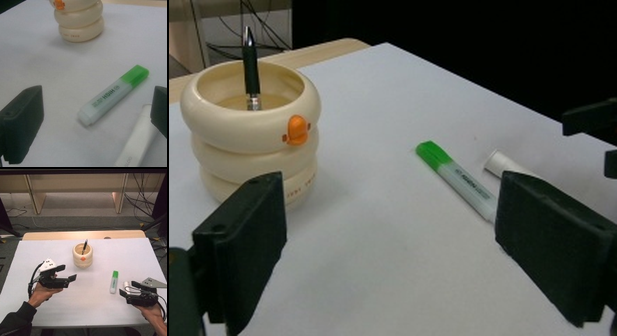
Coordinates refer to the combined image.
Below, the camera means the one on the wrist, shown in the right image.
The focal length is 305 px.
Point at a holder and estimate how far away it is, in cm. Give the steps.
Pixel: (252, 132)
Opposite edges: (191, 129), (318, 137)
Size in pixels = √((318 − 191)² + (137 − 129)²) = 127 px
Real size ≈ 9.2 cm
Depth = focal length × real size ÷ size in pixels = 305 × 9.2 ÷ 127 = 22.1 cm
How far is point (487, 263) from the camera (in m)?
0.260
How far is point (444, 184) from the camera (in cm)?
32.8
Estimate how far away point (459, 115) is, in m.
0.442
